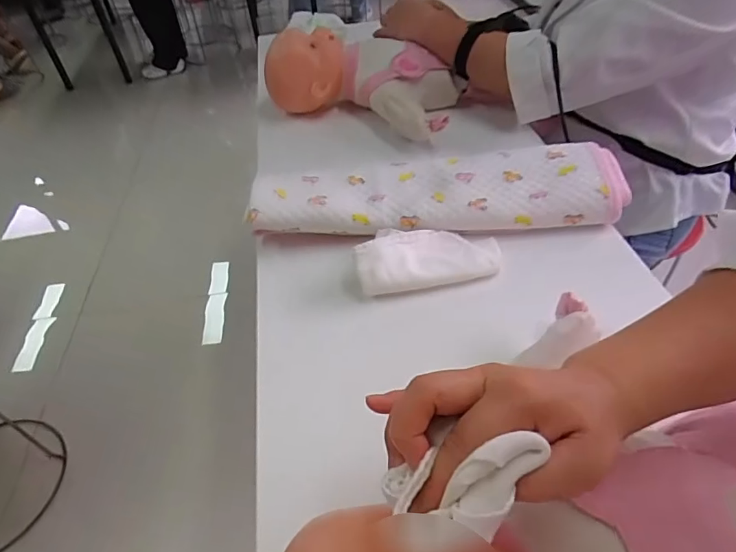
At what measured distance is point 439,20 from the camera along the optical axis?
0.80m

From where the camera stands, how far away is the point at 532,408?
0.21 meters

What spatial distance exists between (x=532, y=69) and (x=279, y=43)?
355 millimetres

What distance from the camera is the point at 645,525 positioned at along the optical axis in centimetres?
25.3

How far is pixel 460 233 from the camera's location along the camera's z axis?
534mm

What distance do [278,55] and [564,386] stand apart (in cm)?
63.9

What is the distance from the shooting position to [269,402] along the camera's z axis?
0.43 meters

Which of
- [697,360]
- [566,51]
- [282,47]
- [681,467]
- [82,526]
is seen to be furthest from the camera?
[82,526]

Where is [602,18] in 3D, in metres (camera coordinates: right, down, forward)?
(0.286, -0.315, 0.599)

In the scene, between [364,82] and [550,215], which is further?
[364,82]

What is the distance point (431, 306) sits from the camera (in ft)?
1.57

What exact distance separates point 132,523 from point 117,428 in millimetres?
242

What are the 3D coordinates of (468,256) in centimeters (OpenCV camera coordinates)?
(10.4, -2.0, 50.6)

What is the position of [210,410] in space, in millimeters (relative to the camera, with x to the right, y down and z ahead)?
(-464, 395, 1403)

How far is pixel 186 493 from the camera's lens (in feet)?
4.12

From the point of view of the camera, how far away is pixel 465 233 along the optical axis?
534mm

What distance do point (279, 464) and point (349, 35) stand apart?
0.82m

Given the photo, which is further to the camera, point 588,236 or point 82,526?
point 82,526

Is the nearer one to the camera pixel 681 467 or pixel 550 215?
pixel 681 467

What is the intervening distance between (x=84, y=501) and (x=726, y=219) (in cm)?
136.6

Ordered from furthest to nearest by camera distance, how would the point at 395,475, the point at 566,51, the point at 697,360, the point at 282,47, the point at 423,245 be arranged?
the point at 282,47 → the point at 566,51 → the point at 423,245 → the point at 697,360 → the point at 395,475

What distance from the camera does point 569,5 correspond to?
2.359 feet

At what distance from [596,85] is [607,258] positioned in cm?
27.0
